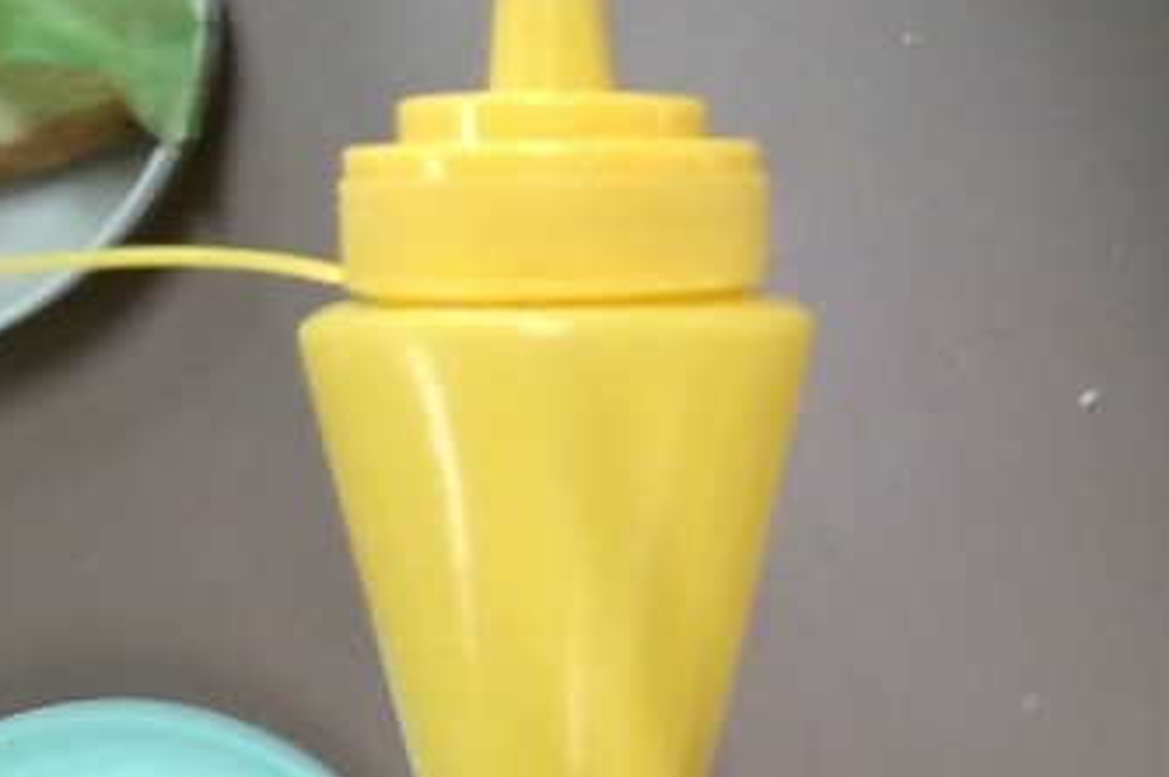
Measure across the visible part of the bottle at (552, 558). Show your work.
Physical size ≈ 3.5 cm
Edge pixels: (348, 519), (750, 596)
Size in pixels = √((750 - 348)² + (596 - 519)²) = 409 px
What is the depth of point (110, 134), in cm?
38.2
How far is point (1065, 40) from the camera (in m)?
0.39
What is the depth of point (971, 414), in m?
0.38
